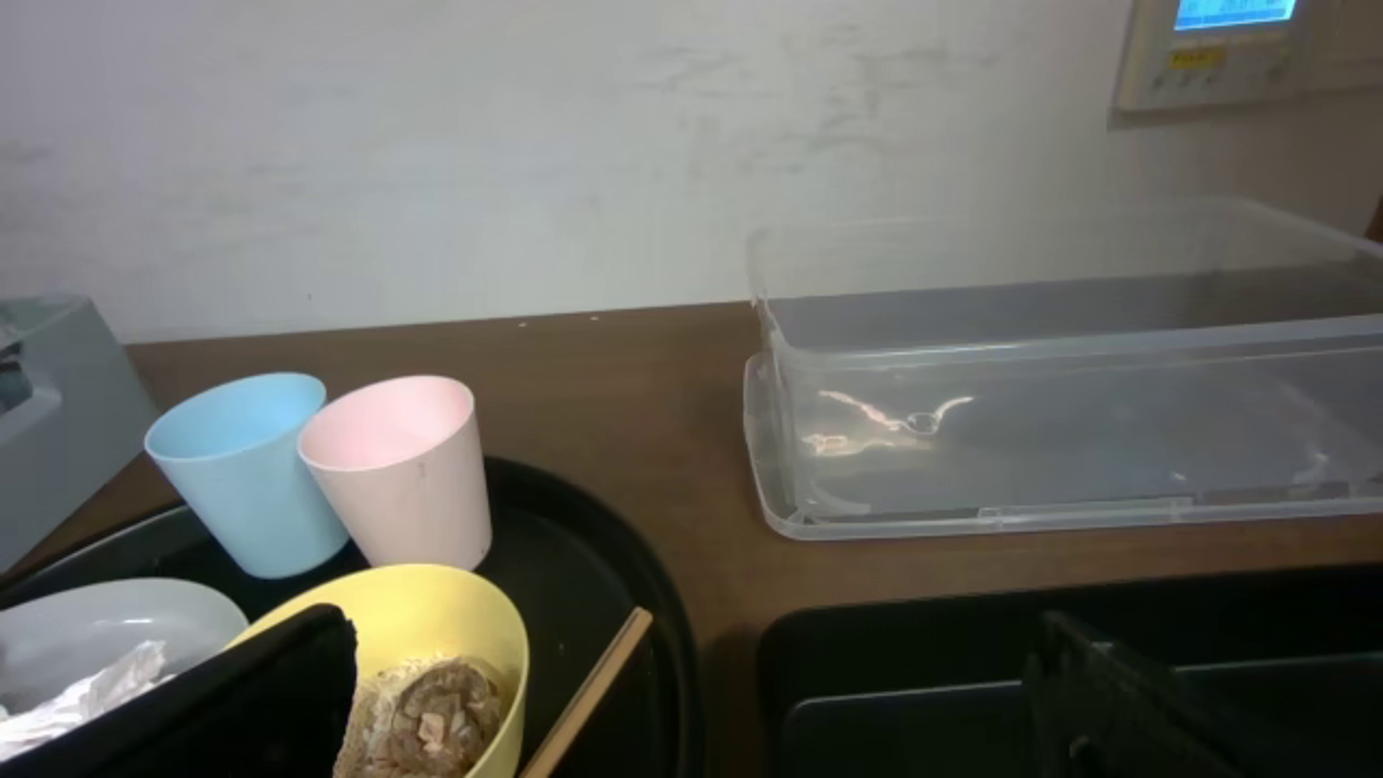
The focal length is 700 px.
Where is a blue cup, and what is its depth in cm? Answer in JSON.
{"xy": [243, 493], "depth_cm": 31.6}
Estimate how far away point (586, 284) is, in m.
0.63
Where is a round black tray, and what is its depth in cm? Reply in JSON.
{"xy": [569, 562], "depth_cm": 33.8}
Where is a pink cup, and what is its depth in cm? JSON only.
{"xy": [415, 504], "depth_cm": 30.0}
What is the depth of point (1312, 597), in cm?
25.5
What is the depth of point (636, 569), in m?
0.32
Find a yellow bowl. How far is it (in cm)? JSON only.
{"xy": [424, 608], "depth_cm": 28.4}
